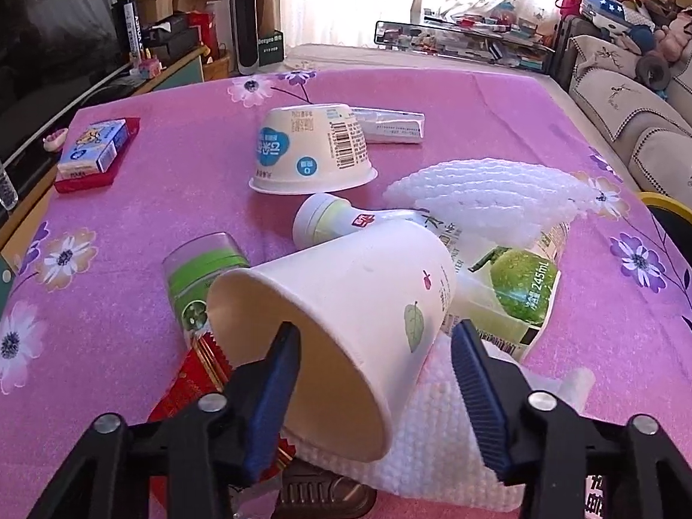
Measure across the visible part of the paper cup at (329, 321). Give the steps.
Physical size ≈ 7.2 cm
Endpoints: (220, 275), (424, 361)
Size in the image = sqrt((424 - 220)^2 + (361 - 275)^2) = 221 px
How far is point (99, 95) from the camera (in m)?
1.19
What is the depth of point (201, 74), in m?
1.75
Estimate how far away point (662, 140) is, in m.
1.12
